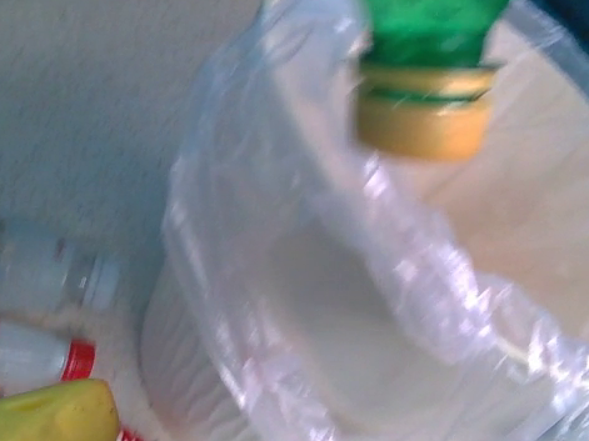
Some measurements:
In the photo, do the fingertips sit to the right or to the left of the bottle at pixel (8, 265)?
(a) right
(b) left
(a)
With the bottle at pixel (8, 265) as the reference, is the white cap at pixel (103, 284) to its left or right in the image?
(a) left
(b) right
(b)
